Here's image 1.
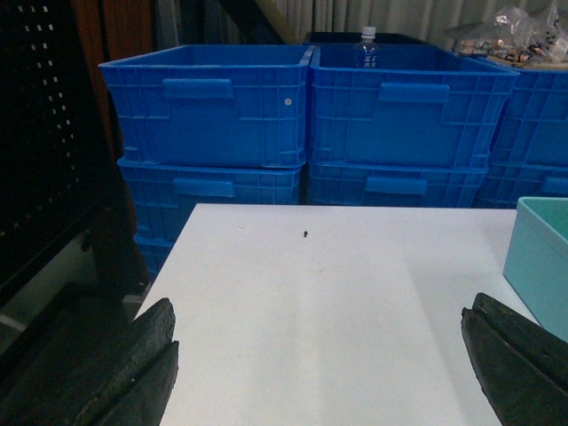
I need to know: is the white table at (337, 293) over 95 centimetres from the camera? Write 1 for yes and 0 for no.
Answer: 0
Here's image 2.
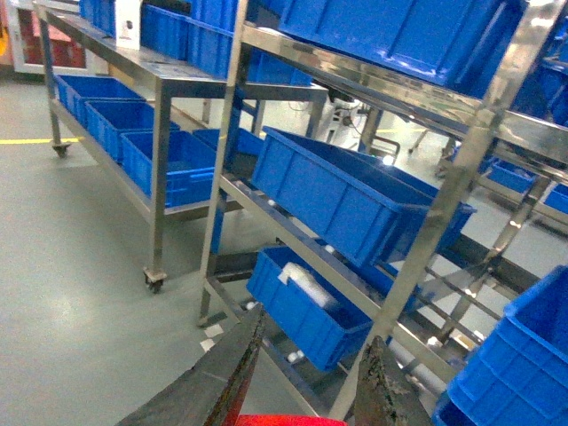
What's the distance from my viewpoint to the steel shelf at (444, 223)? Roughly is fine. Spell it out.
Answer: Sixty centimetres.
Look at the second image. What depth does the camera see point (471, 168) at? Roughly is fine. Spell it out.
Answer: Fifty-six centimetres.
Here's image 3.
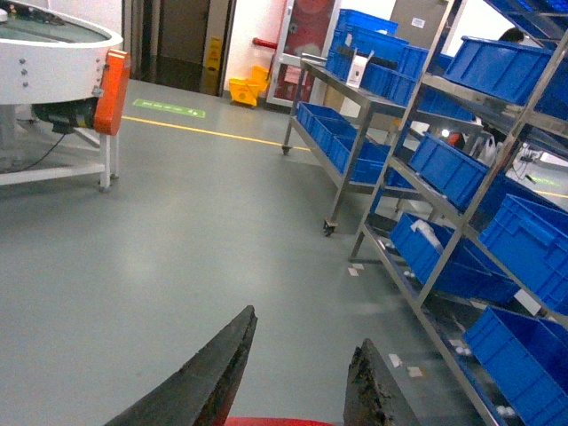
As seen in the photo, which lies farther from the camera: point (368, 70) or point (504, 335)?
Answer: Point (368, 70).
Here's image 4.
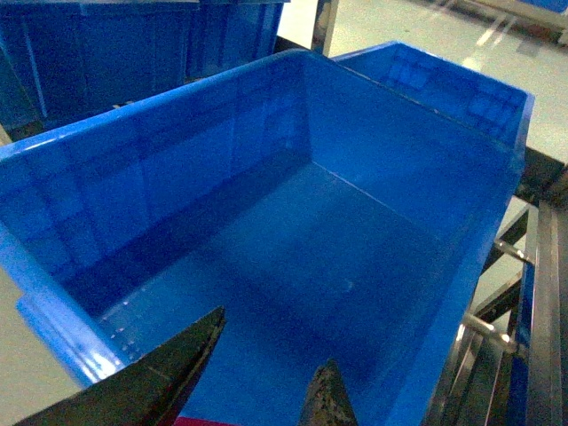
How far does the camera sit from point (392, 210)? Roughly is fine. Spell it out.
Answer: Fifty-five centimetres.
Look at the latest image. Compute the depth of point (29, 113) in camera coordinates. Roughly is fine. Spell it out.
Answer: Fifty centimetres.
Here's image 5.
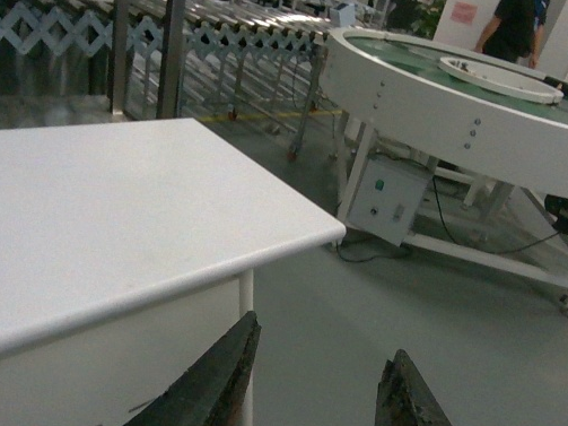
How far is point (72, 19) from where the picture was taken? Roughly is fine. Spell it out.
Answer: One hundred sixty-two centimetres.
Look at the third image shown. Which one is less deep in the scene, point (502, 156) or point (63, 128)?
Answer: Point (502, 156).
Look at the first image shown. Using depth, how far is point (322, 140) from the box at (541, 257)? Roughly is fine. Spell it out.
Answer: Thirty-six centimetres.
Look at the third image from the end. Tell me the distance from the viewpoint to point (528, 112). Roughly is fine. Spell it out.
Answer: One hundred nine centimetres.
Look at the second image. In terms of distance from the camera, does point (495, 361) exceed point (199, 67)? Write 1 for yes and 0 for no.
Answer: 0
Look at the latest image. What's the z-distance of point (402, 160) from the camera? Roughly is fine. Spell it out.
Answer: One hundred eighty-four centimetres.
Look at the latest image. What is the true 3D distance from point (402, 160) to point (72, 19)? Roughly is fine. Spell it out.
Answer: One hundred thirty-four centimetres.
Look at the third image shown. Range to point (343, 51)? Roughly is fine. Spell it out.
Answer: Two hundred sixty-four centimetres.
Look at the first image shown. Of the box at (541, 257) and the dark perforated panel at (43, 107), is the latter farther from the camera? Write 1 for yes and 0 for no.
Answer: 1
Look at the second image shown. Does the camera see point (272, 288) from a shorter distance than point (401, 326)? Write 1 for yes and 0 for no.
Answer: 0
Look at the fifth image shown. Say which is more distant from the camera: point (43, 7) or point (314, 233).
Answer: Point (43, 7).
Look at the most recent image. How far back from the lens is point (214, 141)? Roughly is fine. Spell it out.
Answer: Ninety centimetres.
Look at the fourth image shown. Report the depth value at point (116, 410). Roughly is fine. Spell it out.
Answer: Six centimetres.
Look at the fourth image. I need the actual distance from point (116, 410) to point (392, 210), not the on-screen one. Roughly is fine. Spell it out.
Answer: Fifty-three centimetres.
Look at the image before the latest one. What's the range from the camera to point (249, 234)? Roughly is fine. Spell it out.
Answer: Forty-six centimetres.
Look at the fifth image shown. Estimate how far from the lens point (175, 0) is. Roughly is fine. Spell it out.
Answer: One hundred nineteen centimetres.
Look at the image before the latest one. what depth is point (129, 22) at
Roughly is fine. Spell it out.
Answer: Fifty-three centimetres.
